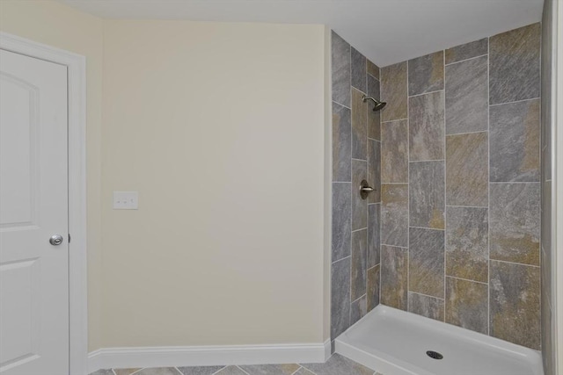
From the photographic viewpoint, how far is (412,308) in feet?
7.84

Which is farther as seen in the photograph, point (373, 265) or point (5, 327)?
point (373, 265)

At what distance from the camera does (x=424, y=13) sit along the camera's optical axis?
178cm

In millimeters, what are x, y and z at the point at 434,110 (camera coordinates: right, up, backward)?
(1260, 639, -2266)

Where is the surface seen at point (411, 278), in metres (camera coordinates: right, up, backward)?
(1.13, -0.80, -2.39)

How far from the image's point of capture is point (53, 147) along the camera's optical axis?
5.41ft

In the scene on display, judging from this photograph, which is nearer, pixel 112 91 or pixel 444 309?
pixel 112 91

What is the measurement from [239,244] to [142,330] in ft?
2.83

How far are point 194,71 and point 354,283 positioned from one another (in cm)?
199

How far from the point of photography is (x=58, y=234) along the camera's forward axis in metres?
1.68

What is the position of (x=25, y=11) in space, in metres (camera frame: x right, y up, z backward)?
(-1.43, 0.98, -1.53)

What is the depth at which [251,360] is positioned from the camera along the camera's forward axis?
1.87 m

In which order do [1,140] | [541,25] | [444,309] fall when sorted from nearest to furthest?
[1,140] → [541,25] → [444,309]

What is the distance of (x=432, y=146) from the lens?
2.27 metres

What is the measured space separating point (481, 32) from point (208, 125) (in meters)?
2.07

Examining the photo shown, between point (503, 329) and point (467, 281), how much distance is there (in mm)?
365

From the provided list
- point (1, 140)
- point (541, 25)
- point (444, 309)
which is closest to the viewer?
point (1, 140)

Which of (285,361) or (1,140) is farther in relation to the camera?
(285,361)

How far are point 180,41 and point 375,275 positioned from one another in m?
2.44

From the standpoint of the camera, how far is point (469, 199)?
6.91ft

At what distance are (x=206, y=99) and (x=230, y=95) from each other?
0.55 feet

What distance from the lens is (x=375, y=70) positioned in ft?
8.20

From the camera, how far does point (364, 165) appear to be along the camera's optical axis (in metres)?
2.33
